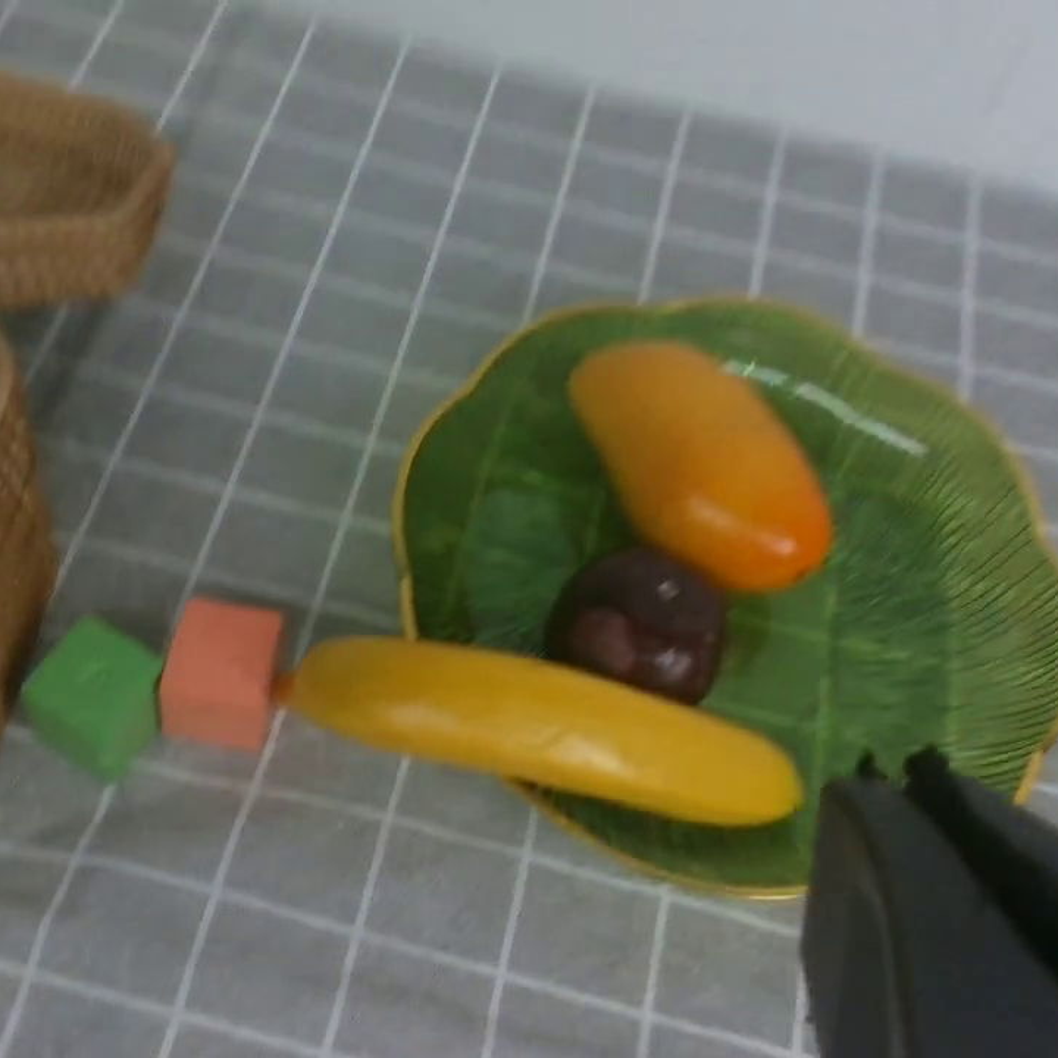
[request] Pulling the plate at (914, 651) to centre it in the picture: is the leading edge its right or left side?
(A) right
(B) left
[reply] B
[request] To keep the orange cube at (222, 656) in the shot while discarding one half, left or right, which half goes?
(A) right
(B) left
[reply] A
